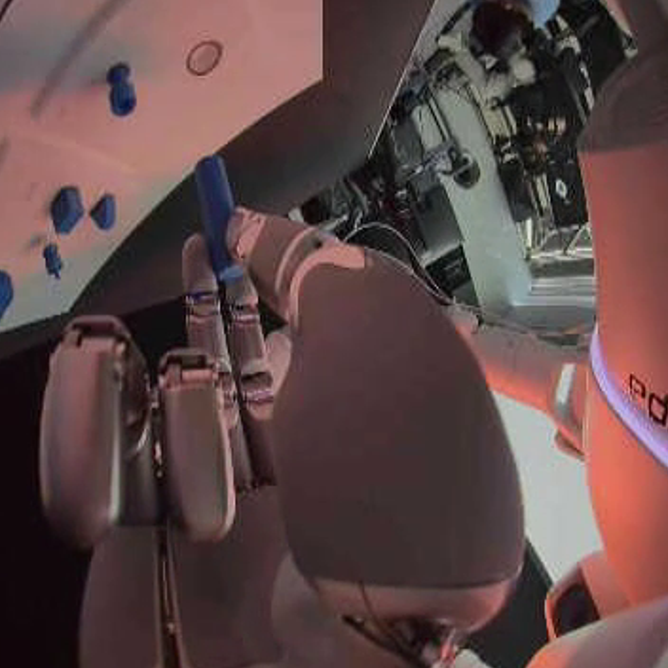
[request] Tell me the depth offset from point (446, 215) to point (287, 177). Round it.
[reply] -39 inches
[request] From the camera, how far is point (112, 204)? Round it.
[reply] 5 inches
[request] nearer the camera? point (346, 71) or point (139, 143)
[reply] point (139, 143)
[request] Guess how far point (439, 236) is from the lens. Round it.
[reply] 54 inches
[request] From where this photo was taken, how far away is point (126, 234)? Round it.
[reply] 8 inches
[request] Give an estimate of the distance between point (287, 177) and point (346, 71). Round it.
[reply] 8 inches
